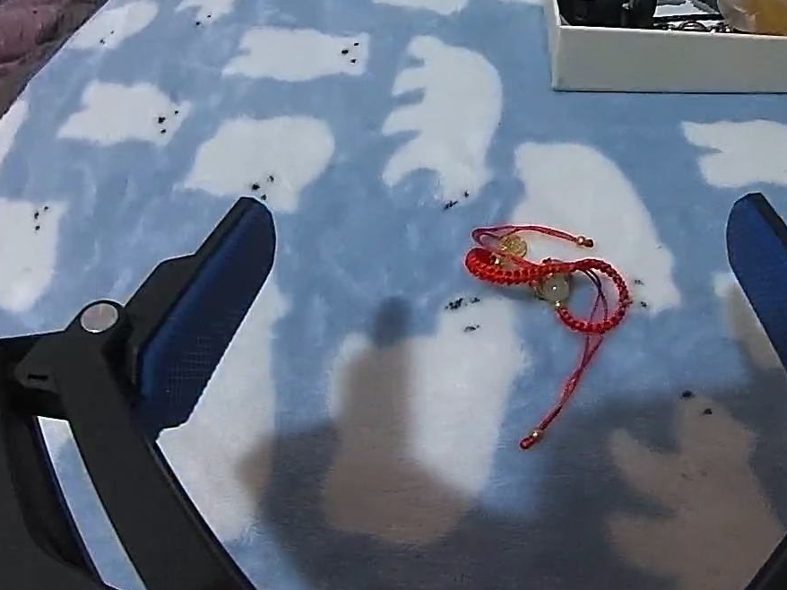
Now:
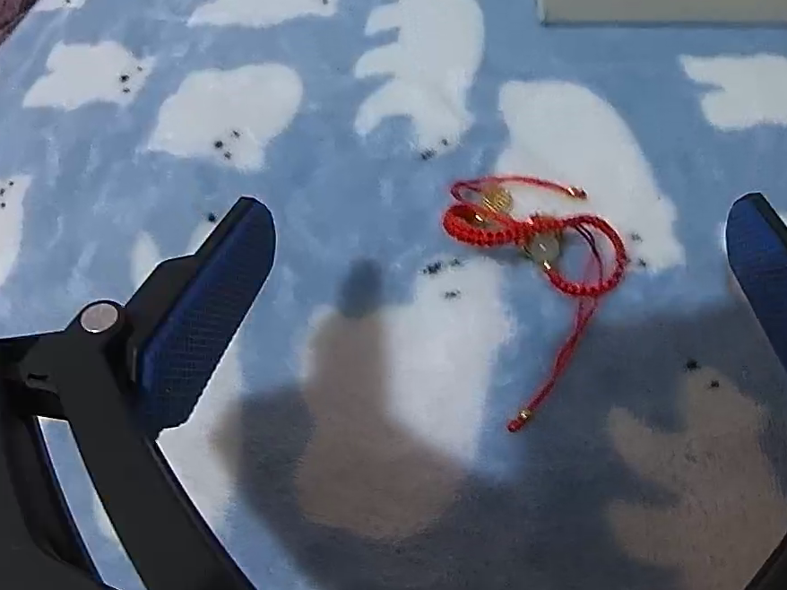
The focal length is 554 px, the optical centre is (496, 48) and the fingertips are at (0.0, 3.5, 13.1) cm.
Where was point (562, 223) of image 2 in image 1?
[572, 266]
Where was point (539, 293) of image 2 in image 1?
[550, 328]
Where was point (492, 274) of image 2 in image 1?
[508, 311]
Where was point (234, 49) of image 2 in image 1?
[267, 101]
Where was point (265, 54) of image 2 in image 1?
[297, 107]
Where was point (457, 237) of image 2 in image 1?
[478, 275]
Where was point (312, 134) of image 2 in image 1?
[343, 182]
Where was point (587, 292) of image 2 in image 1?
[593, 328]
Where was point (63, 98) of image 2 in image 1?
[99, 133]
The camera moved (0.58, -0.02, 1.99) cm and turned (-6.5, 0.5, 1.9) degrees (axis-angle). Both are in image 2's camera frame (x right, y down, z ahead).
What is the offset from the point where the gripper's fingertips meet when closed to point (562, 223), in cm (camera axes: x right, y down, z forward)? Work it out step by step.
In image 1: (572, 266)
Lens distortion: too large to triangulate
Depth by eye ≈ 14.5 cm
Right of the camera ≈ 1.8 cm
Down from the camera ≈ 4.8 cm
Offset = (right, down, depth) − fingertips = (1.8, 4.8, 14.5) − (0.0, 3.5, 13.1) = (1.8, 1.3, 1.4) cm
Would the fingertips close on that exact spot? maybe
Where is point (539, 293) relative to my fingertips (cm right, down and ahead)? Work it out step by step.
In image 1: (550, 328)
Lens distortion: too large to triangulate
Depth by eye ≈ 14.0 cm
Right of the camera ≈ 1.2 cm
Down from the camera ≈ 6.7 cm
Offset = (right, down, depth) − fingertips = (1.2, 6.7, 14.0) − (0.0, 3.5, 13.1) = (1.2, 3.2, 0.9) cm
Would the fingertips close on that exact spot? no
